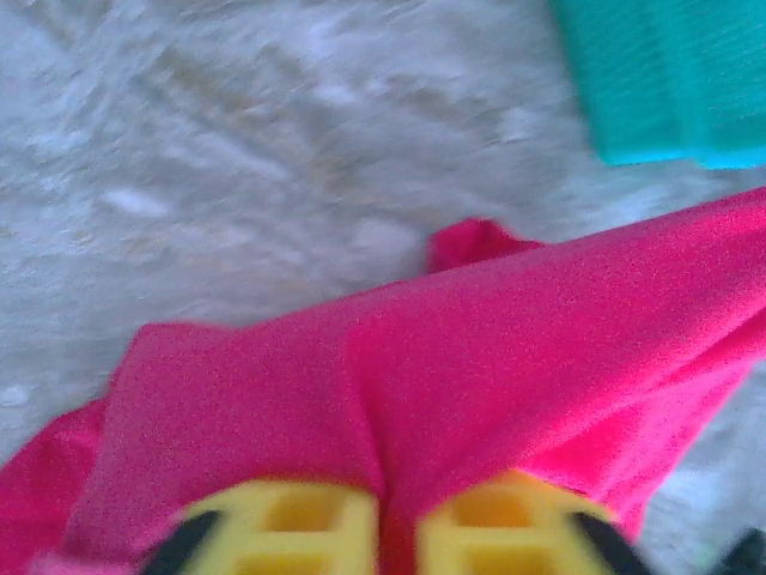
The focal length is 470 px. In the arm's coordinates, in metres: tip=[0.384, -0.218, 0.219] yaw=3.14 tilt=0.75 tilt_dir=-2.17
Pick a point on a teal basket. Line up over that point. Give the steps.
Teal basket: at (668, 72)
Spot straight below the gripper: (233, 396)
Gap right in the picture ~ 0.297 m
Gap up in the picture ~ 0.239 m
Picture right, in the arm's axes = (cos(yaw), sin(yaw)) = (cos(3.14), sin(3.14)) = (-1.000, 0.002)
Picture up, in the arm's axes = (-sin(yaw), cos(yaw)) = (-0.002, -1.000)
Move = gap right * picture right + gap up * picture up = 0.297 * (-1.000, 0.002) + 0.239 * (-0.002, -1.000) = (-0.297, -0.238) m
Goal = tip + move = (0.384, -0.218) + (-0.297, -0.238) = (0.087, -0.456) m
Distance to move = sqrt((-0.297)**2 + (-0.238)**2) = 0.381 m
Lined up to begin with (within 0.02 m)? 0.381 >= 0.02, so no
